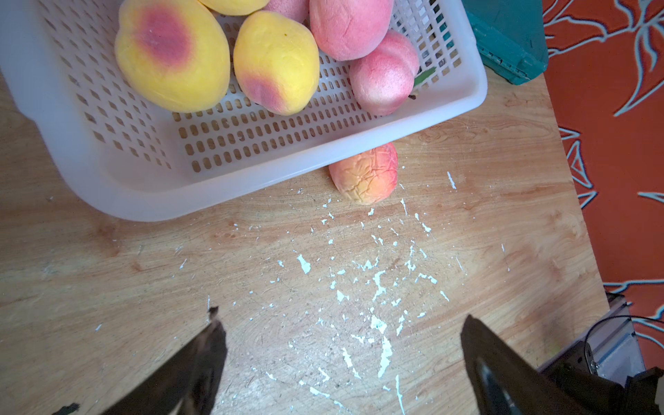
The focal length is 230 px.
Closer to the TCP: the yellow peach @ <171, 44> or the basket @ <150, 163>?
the basket

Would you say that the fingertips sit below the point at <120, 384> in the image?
no

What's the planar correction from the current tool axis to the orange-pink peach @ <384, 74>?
right 5.1 cm and up 8.9 cm

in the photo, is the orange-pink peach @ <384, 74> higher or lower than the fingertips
higher

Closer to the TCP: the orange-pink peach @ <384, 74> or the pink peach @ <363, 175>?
the pink peach

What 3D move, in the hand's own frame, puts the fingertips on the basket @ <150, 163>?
left 12.9 cm, up 3.7 cm and forward 9.4 cm

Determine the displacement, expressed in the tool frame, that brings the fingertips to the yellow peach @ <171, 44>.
left 11.2 cm, up 10.6 cm and forward 12.5 cm

